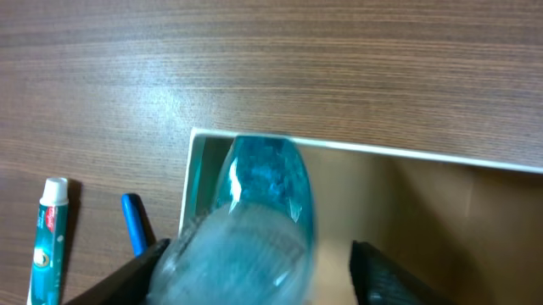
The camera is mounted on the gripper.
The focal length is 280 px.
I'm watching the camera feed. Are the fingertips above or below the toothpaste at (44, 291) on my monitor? above
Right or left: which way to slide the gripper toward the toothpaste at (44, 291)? left
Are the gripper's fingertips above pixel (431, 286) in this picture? yes
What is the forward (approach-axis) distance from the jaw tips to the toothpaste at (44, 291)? 0.110 meters
